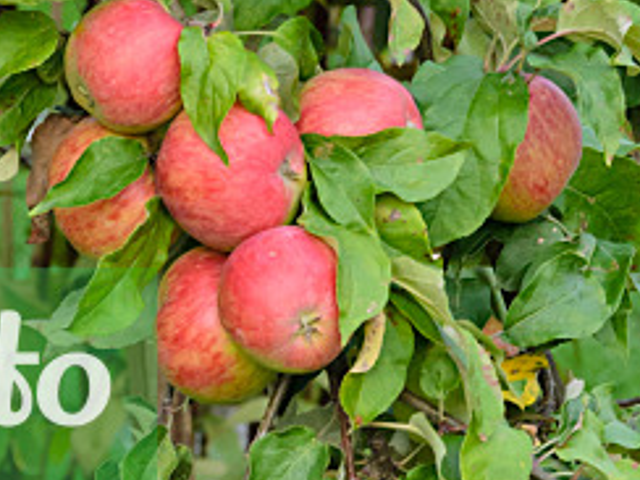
How far is the ripe apple at pixel (203, 334) from me, looking through this camera?
A. 0.9 m B. 1.9 m
B
How far is the surface at (365, 344) from me, looking through this camera?
A. 5.0 m B. 3.1 m C. 8.2 m D. 1.9 m
D
How far is the surface at (274, 163) from me, looking through this camera?
A. 0.9 m B. 1.3 m C. 1.9 m D. 0.6 m
C
